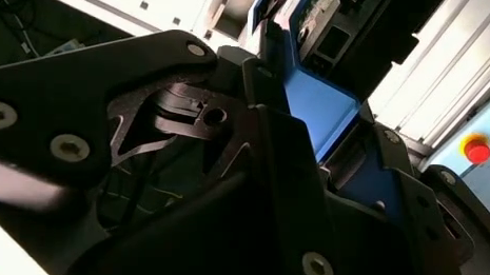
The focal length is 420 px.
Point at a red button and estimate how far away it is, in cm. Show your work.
Pixel: (477, 152)
Opposite edges: (468, 142), (486, 160)
Size in pixels = √((486 - 468)² + (160 - 142)²) = 25 px
Real size ≈ 3.0 cm
Depth = focal length × real size / size in pixels = 420 × 3.0 / 25 = 50.4 cm
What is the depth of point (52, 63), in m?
0.08
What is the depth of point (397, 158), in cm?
11.9
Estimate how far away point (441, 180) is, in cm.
12.0
